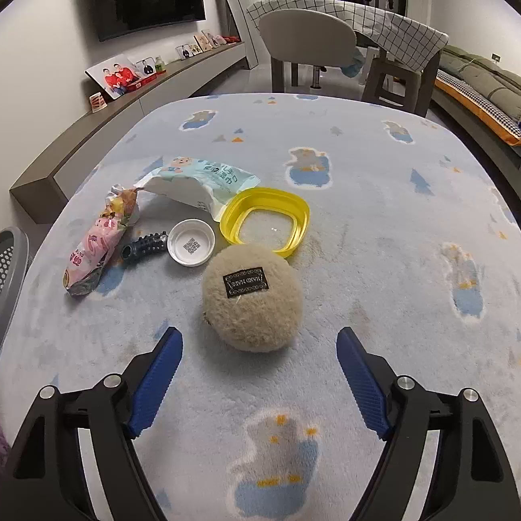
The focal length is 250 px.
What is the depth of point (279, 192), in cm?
22.2
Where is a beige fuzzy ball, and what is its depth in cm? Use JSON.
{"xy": [252, 298], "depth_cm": 13.9}
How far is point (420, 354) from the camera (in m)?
0.152
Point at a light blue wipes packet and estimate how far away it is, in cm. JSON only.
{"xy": [202, 180], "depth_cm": 20.6}
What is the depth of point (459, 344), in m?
0.150
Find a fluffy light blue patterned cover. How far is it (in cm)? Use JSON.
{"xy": [378, 240], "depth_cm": 20.9}
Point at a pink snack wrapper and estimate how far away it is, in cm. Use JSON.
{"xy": [98, 248], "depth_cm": 18.8}
